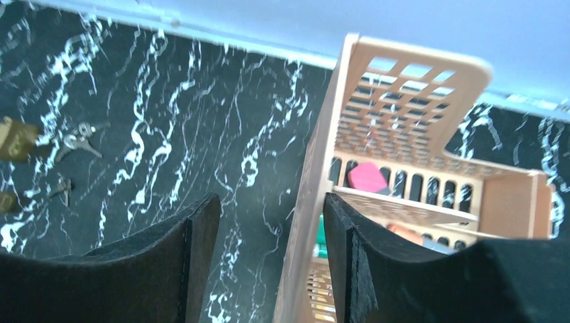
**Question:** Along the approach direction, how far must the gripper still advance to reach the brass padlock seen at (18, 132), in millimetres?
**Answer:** Close to 209 millimetres.

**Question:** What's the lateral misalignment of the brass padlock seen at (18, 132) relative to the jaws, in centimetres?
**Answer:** Should be 35.6 centimetres to the left.

